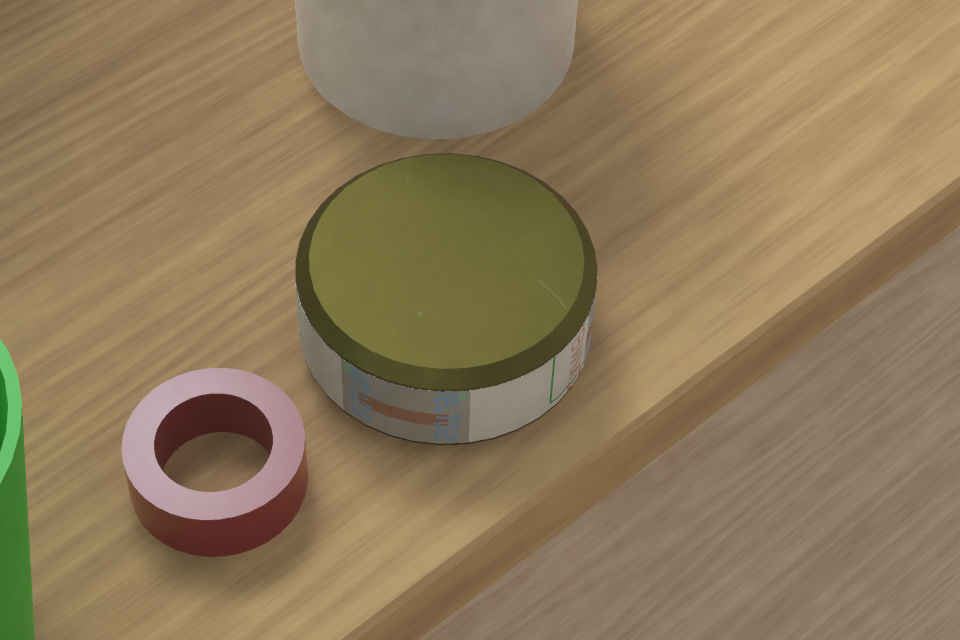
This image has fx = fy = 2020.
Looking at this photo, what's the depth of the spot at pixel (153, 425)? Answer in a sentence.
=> Its depth is about 547 mm.
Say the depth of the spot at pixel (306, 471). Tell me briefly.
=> Roughly 553 mm from the viewpoint.
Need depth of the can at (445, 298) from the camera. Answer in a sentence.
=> The camera is 555 mm from the can at (445, 298).
